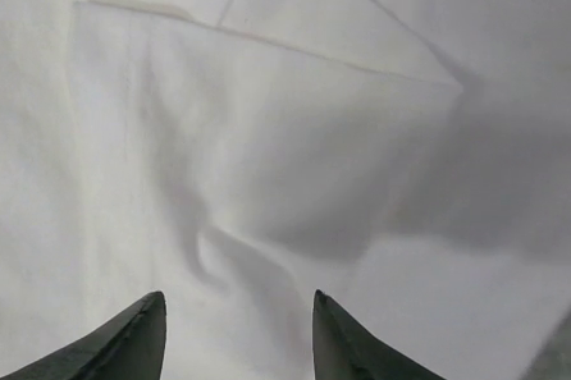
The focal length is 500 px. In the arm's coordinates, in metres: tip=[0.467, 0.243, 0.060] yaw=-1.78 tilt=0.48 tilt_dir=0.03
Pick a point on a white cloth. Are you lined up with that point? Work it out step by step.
White cloth: pixel (237, 127)
Where the gripper would land: (257, 241)
Gap right in the picture ≈ -0.006 m
Gap up in the picture ≈ 0.044 m
Picture right, in the arm's axes = (cos(yaw), sin(yaw)) = (cos(-1.78), sin(-1.78)) = (-0.208, -0.978)
Picture up, in the arm's axes = (-sin(yaw), cos(yaw)) = (0.978, -0.208)
Move = gap right * picture right + gap up * picture up = -0.006 * (-0.208, -0.978) + 0.044 * (0.978, -0.208) = (0.044, -0.003) m
Target = tip + move = (0.467, 0.243) + (0.044, -0.003) = (0.511, 0.240) m
Distance to move = sqrt(0.044^2 + (-0.003)^2) = 0.044 m
Lined up (within 0.02 m)? 0.044 >= 0.02, so no
